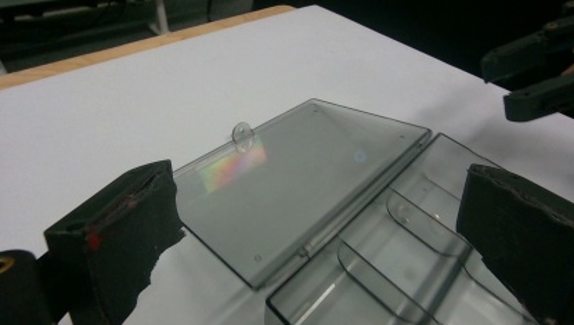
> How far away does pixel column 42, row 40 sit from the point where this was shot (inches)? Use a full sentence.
Pixel column 42, row 40 appears at a camera distance of 62.6 in.
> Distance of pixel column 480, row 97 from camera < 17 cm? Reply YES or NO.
NO.
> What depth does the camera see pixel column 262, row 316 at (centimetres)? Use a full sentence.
In camera coordinates, pixel column 262, row 316 has a depth of 16.9 cm.
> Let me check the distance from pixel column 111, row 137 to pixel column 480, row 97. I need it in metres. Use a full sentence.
A string stretched from pixel column 111, row 137 to pixel column 480, row 97 would measure 0.402 m.
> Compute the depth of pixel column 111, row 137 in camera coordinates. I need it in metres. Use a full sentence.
Pixel column 111, row 137 appears at a camera distance of 0.252 m.
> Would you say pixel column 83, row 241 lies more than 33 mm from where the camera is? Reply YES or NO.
YES.
